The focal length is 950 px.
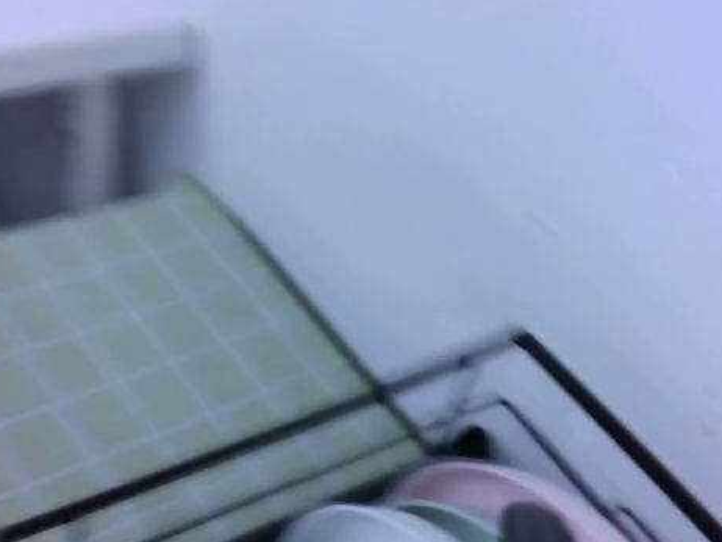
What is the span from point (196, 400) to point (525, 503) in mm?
273

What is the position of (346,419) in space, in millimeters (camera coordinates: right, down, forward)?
(-9, 94, 596)

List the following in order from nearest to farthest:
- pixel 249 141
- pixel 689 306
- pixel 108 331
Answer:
pixel 689 306
pixel 108 331
pixel 249 141

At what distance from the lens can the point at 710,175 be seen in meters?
0.46

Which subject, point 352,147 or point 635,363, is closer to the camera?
point 635,363

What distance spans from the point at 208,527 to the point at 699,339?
28.3cm

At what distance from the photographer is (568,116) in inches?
20.40

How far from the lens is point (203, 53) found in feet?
2.53

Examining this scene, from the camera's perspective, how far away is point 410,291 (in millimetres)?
668

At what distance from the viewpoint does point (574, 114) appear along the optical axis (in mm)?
514

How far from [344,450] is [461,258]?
0.480 ft

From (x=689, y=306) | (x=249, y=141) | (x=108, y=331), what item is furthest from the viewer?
(x=249, y=141)

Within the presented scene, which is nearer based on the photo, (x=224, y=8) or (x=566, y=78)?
(x=566, y=78)

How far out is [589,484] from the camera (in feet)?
1.90

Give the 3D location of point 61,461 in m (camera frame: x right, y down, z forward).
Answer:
(-0.171, 0.109, 0.535)

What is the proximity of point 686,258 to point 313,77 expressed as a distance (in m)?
0.30

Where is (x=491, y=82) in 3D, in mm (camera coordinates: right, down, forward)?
(74, -108, 551)

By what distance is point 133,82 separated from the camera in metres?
0.87

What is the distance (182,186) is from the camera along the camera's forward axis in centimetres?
72.3

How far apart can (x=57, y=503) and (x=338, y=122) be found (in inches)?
12.50

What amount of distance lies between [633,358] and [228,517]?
24.5 cm

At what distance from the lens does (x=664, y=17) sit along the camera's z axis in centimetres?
45.5
